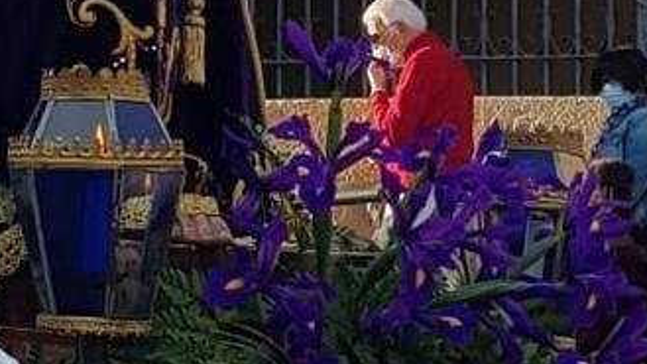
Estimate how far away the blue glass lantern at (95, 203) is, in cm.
364.1
